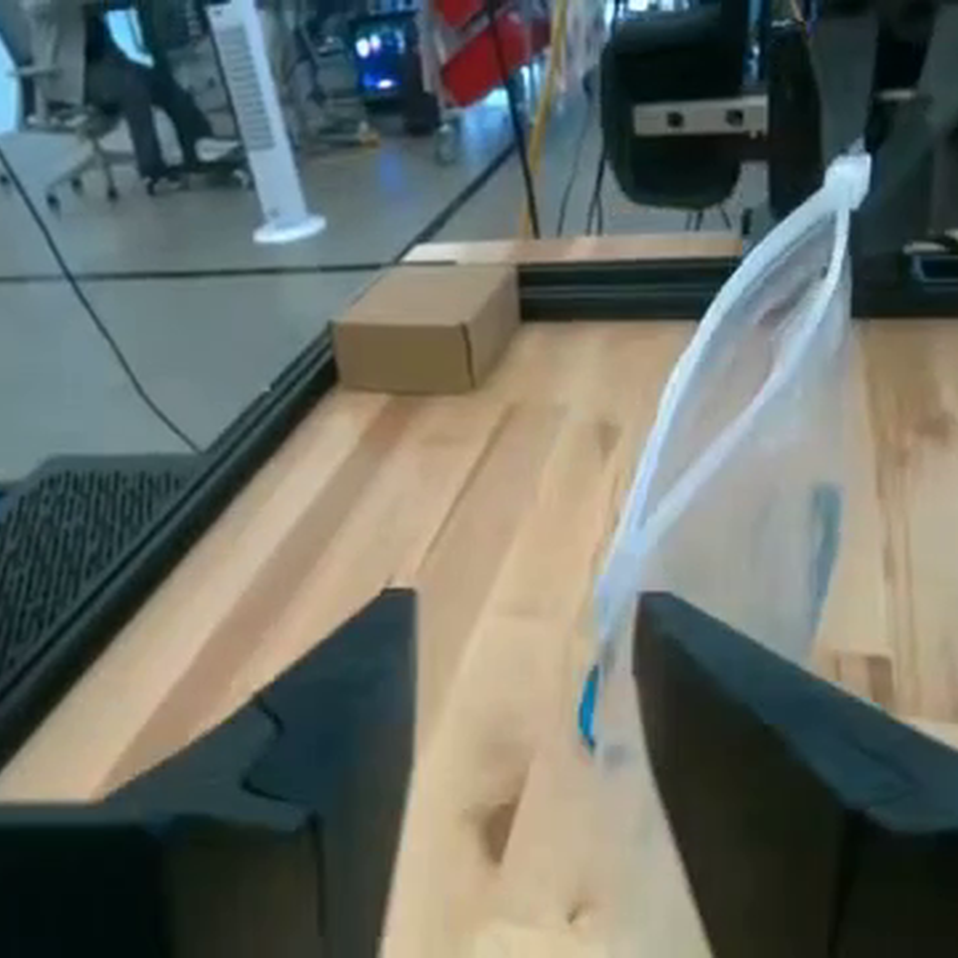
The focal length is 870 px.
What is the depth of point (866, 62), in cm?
22.8
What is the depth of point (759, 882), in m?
0.07
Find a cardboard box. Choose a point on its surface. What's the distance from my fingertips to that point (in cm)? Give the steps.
Where the fingertips would meet: pixel (531, 637), depth ≈ 11.0 cm
Cardboard box: pixel (424, 333), depth ≈ 57.8 cm
Ahead = object depth - fingertip depth = 57.8 - 11.0 = 46.8 cm
Right of the fingertips ≈ -2.8 cm
Down from the fingertips ≈ -12.1 cm
Straight-line distance = √(ahead² + right² + down²) = √(46.8² + (-2.8)² + (-12.1)²) = 48.4 cm
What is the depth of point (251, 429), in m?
0.56
